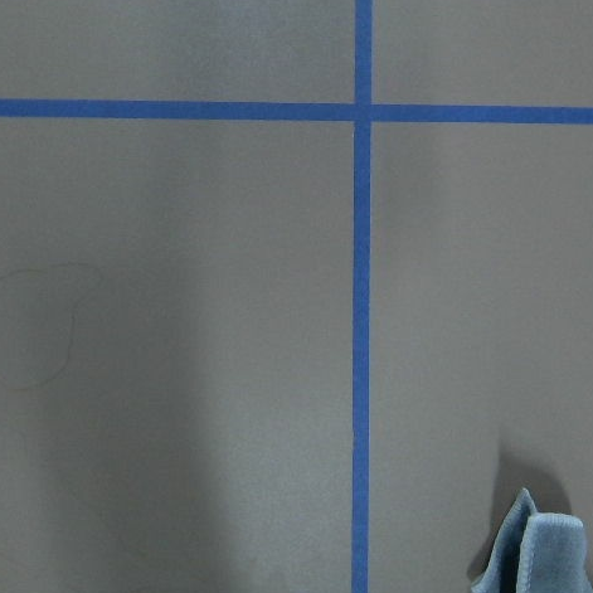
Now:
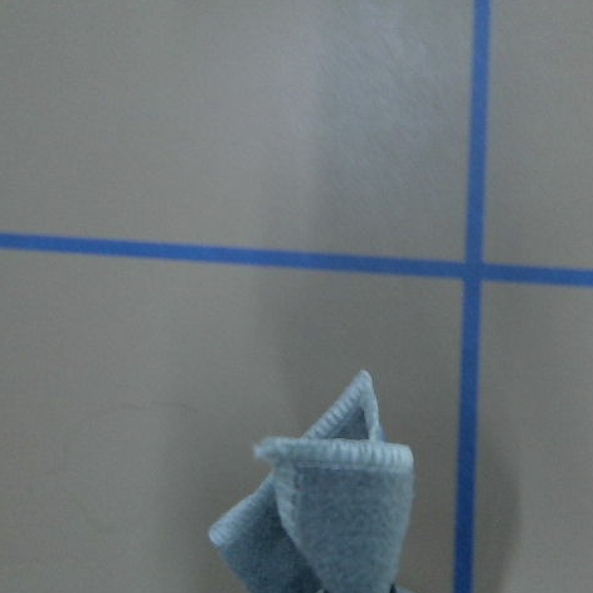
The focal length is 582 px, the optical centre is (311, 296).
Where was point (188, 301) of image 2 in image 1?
[75, 159]
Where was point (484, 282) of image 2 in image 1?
[373, 124]
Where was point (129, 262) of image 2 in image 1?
[4, 120]
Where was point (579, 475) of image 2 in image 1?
[461, 296]
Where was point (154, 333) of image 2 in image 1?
[43, 194]
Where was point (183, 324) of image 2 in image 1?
[73, 183]
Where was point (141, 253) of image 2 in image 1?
[16, 110]
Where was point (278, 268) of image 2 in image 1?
[168, 119]
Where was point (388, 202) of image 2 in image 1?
[275, 43]
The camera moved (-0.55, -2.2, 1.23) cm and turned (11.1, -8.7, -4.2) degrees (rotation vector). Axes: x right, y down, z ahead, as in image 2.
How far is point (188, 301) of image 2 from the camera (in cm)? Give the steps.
In image 1: (75, 159)
Lens distortion: small
Without the rotation = (75, 159) rotated by (-11.1, 8.7, 4.2) degrees = (183, 265)
Shift in y = 265 - 301 = -36 px
Pixels from centre = 265 - 296 = -31 px
Depth = (focal length * move down - pixels from centre * move ahead) / shift = (582 * (-2.2) - (-31) * 1.23) / (-36) = (-1280.4 - (-38.13)) / (-36) = -1242.27 / (-36) = 34.5 cm
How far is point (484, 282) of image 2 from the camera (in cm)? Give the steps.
In image 1: (373, 124)
Lens distortion: small
Without the rotation = (373, 124) rotated by (-11.1, 8.7, 4.2) degrees = (469, 246)
Shift in y = 246 - 282 = -36 px
Pixels from centre = 246 - 296 = -50 px
Depth = (focal length * move down - pixels from centre * move ahead) / shift = (582 * (-2.2) - (-50) * 1.23) / (-36) = (-1280.4 - (-61.5)) / (-36) = -1218.9 / (-36) = 33.9 cm
